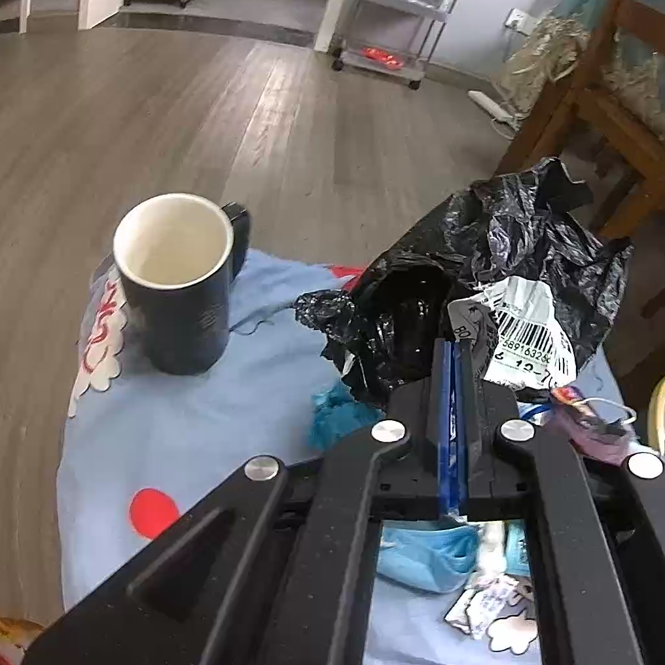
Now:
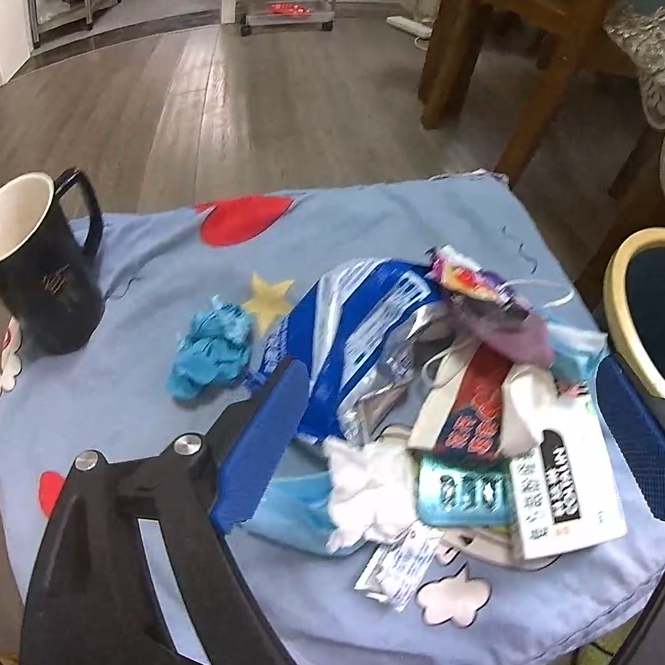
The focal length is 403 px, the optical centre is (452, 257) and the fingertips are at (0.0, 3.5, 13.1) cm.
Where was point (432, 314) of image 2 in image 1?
[545, 419]
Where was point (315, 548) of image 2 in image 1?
[430, 585]
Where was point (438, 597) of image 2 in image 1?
[503, 630]
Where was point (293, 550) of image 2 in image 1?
[403, 588]
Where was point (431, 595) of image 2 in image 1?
[498, 629]
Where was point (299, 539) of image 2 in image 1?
[421, 577]
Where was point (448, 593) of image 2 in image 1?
[510, 628]
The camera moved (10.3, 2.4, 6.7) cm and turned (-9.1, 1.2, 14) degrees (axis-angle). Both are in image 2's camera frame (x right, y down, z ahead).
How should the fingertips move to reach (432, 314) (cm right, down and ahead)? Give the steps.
Same point in image 1: (545, 419)
Lens distortion: too large to triangulate
Depth by eye ≈ 24.8 cm
Right of the camera = (x - centre x) × depth / focal length = (432 - 452) × 24.8 / 403 = -1.2 cm
Down from the camera = (y - centre y) × depth / focal length = (314 - 257) × 24.8 / 403 = 3.5 cm
Offset = (right, down, depth) - fingertips = (-1.2, 3.5, 24.8) - (0.0, 3.5, 13.1) = (-1.2, 0.0, 11.7) cm
Would the fingertips close on that exact spot? no
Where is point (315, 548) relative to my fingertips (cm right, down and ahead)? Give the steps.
Same point in image 1: (430, 585)
Lens distortion: too large to triangulate
Depth by eye ≈ 16.7 cm
Right of the camera ≈ -7.4 cm
Down from the camera ≈ 15.8 cm
Offset = (right, down, depth) - fingertips = (-7.4, 15.8, 16.7) - (0.0, 3.5, 13.1) = (-7.4, 12.3, 3.6) cm
Would the fingertips close on that exact spot? no
